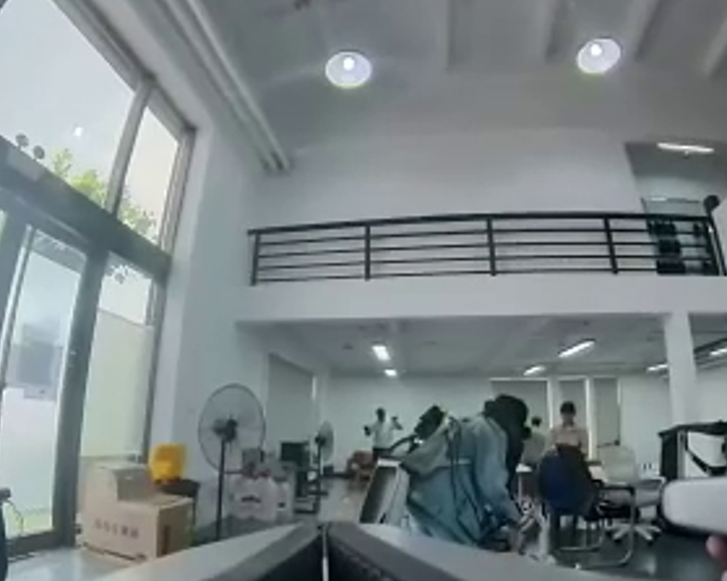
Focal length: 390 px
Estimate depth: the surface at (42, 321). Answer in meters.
2.203 meters.
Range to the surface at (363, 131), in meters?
5.262 meters.
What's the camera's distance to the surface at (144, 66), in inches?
129.1 inches.
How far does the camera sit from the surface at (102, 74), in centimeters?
282.3 centimeters.
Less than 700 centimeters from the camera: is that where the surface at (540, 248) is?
Yes.
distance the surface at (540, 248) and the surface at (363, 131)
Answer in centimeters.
276.9 centimeters.
